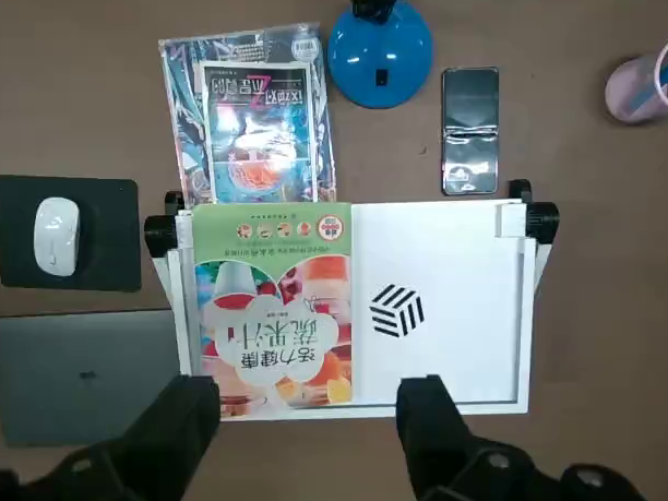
What's the distance to the white stand at (442, 303) from the camera position? Roughly is fine.
=> 499 millimetres or so.
What's the distance to the book at (274, 308) from the camera position? Roughly is fine.
=> 467 millimetres or so.
What's the distance to the spot at (127, 315) from the camera position? Roughly is fine.
=> 618 millimetres or so.
